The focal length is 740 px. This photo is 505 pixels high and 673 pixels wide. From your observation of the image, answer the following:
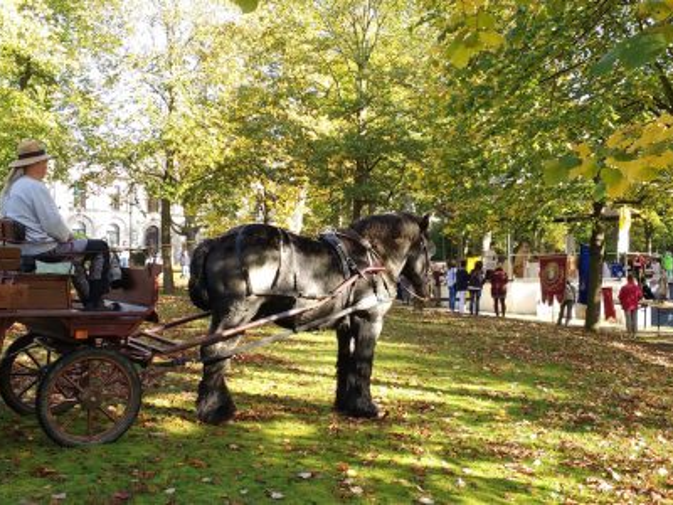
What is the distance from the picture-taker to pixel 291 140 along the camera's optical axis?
1001 inches

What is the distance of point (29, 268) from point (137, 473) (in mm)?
1863

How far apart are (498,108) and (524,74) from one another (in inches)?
49.0

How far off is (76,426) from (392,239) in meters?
3.66

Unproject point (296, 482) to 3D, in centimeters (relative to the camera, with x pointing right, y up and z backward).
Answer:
(-30, -174, -562)

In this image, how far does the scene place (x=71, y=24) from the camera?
101 ft

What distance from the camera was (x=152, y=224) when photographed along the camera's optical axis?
75.6 m

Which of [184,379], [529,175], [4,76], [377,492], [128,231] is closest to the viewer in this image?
[377,492]

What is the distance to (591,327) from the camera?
70.3 ft

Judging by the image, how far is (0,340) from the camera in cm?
541

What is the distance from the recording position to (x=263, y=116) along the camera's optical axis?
26.1 meters

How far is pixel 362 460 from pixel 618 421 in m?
4.04

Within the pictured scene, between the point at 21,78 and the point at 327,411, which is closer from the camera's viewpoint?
the point at 327,411

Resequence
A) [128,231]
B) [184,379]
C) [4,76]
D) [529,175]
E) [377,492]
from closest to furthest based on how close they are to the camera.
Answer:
[377,492]
[184,379]
[529,175]
[4,76]
[128,231]

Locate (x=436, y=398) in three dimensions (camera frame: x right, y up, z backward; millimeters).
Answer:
(1249, -1816, -9250)

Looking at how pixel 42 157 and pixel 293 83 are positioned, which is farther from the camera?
pixel 293 83

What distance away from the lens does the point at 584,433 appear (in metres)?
8.03

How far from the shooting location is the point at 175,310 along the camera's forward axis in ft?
62.4

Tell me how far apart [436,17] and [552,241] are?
1904 inches

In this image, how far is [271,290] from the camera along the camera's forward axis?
22.7ft

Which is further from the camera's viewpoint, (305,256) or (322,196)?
(322,196)

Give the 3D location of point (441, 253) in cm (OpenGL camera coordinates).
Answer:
(908, -7, -6400)

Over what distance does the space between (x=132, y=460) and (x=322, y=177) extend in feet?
65.5
